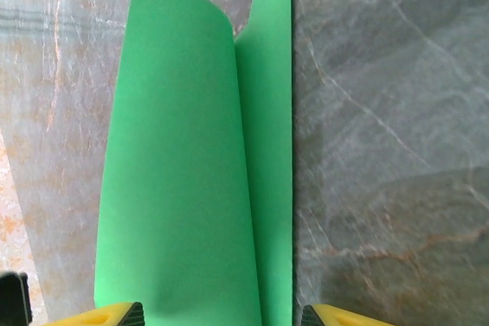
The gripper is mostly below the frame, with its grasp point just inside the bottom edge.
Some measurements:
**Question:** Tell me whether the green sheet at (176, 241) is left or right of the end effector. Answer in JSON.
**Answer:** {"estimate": "left"}

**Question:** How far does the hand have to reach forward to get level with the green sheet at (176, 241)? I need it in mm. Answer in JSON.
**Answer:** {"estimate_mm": 12}

